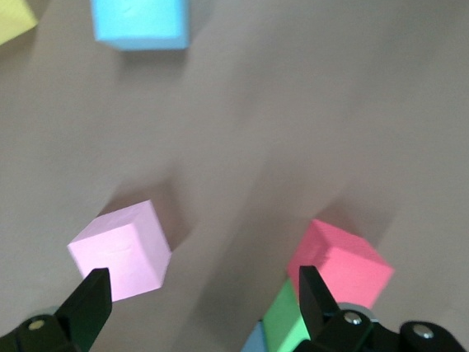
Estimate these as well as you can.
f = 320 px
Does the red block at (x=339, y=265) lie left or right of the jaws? Right.
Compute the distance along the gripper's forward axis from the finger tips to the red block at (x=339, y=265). About 9 centimeters.
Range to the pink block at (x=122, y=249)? About 26 centimeters.
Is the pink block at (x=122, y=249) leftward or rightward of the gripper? Left.
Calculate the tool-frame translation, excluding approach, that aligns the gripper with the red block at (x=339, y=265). 10 centimeters right, then 4 centimeters down.
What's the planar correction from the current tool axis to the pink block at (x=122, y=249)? 7 centimeters left, then 3 centimeters down.
